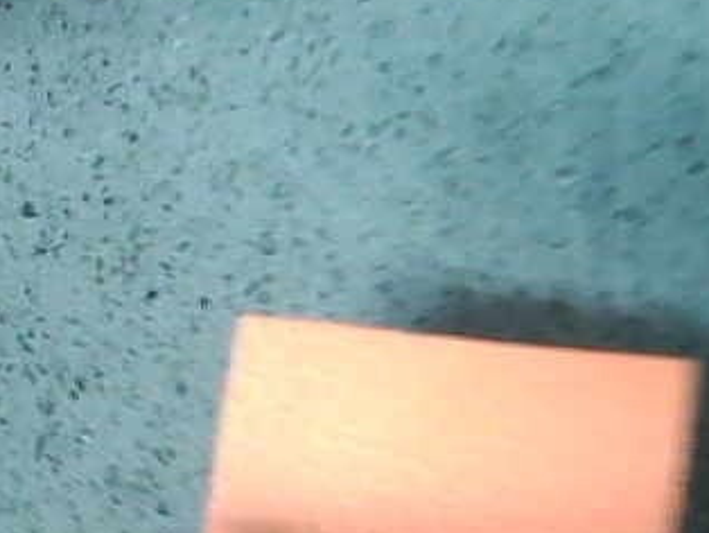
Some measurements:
Prompt: What distance separates the surface at [195, 378] from the camera?
Response: about 217 millimetres

Prompt: The surface at [694, 324] is less than 440 millimetres from camera, true? Yes or no?
Response: yes

Prompt: How much distance separates the camera from the surface at [154, 391]?
Response: about 218 millimetres

Prompt: How far does the camera sit from the surface at [68, 364]?
Response: about 223 millimetres

Prompt: Looking at this photo, what's the depth of the surface at [242, 181]?
Response: about 224 millimetres

Prompt: How far is the surface at [213, 421] from me, looking through this camera?
Response: about 215 millimetres

Prompt: how far away is the surface at [707, 269] from the camera in this shot
Response: about 200 millimetres

Prompt: What distance is there between the surface at [195, 378] and the surface at [242, 181]?
Response: about 40 millimetres

